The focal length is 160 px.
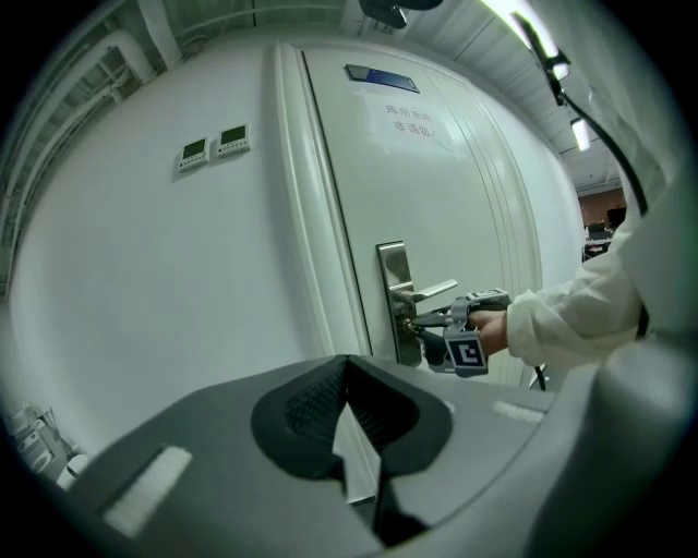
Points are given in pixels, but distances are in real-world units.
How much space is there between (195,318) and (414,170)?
64.0 cm

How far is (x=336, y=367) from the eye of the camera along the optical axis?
92 mm

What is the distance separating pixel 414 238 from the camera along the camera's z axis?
0.376 meters

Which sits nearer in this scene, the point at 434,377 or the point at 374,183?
the point at 434,377

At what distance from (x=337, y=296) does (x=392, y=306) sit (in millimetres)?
126

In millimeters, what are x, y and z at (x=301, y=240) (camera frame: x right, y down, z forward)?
(-86, -75, 305)

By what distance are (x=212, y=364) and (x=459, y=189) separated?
81.3 cm

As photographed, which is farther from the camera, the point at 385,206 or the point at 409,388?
the point at 385,206

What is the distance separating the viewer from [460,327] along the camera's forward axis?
0.229 metres

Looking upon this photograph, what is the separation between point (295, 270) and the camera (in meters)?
0.322

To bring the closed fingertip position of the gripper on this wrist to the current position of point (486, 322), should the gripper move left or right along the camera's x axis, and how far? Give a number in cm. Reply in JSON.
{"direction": "right", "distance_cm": 21.5}

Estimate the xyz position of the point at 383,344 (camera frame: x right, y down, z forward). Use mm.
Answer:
(86, 155, 367)

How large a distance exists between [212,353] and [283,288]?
228 millimetres

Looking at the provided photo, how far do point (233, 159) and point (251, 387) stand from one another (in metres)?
0.448

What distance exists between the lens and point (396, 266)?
36.0 cm

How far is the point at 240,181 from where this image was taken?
0.291 m

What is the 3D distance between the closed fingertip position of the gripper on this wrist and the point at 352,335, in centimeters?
24.6

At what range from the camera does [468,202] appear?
41.9cm

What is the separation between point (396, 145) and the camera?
361mm

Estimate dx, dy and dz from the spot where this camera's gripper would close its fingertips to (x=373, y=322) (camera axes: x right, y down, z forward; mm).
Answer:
(52, 43, 250)

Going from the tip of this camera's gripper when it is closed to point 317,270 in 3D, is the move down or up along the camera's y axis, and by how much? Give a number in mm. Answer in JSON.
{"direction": "up", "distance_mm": 70}

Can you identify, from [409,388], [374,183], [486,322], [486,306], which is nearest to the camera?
[409,388]

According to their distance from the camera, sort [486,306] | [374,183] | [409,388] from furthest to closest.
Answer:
[374,183] → [486,306] → [409,388]

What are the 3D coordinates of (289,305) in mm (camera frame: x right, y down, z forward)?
(-116, 54, 322)

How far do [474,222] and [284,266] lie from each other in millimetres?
560

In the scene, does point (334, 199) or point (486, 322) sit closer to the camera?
point (486, 322)

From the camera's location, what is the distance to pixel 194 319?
278mm
